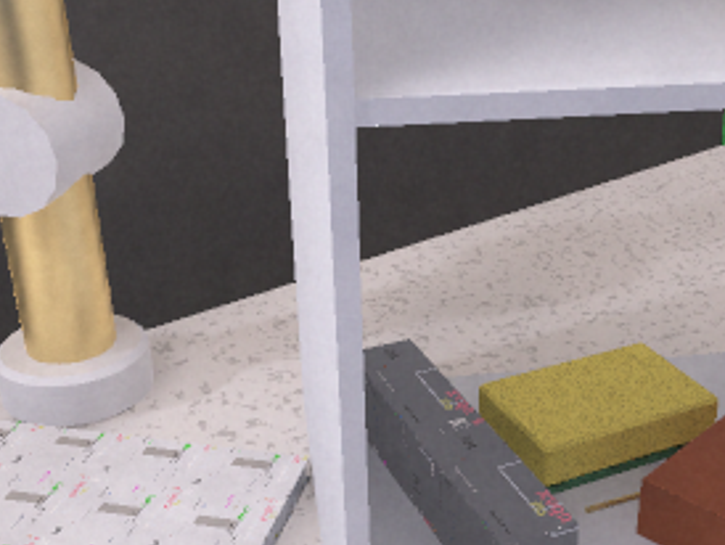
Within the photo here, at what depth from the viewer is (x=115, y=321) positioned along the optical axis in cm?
70.9

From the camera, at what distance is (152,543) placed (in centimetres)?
54.0

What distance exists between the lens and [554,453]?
0.559m

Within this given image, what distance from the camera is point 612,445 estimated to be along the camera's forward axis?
57.4 cm

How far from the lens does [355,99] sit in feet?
0.906
